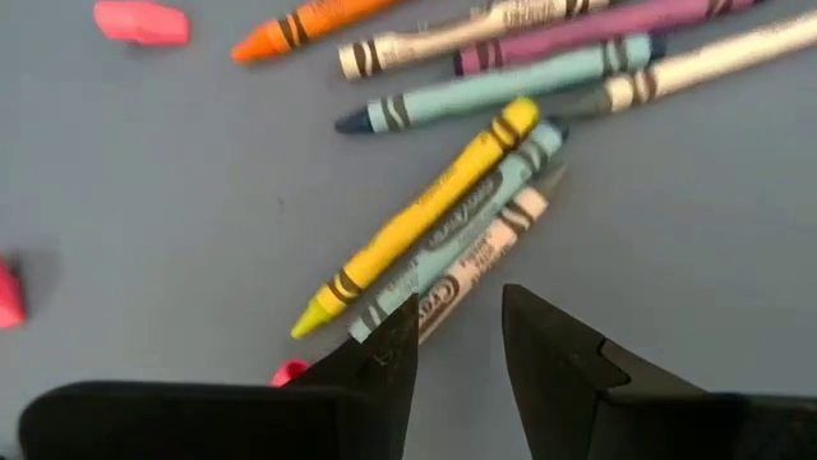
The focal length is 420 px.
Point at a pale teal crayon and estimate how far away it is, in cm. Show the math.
Pixel: (472, 215)
Endpoints: (443, 217), (470, 243)
Span in the image = √((470 - 443)² + (243 - 217)²) = 37 px
Actual span ≈ 1.0 cm
Distance = focal length × actual span / span in the image = 420 × 1.0 / 37 = 11.4 cm
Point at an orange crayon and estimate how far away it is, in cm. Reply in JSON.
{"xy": [299, 27], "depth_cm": 12.3}
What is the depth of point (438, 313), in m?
0.110
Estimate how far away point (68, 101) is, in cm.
14.0
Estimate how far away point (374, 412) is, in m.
0.052
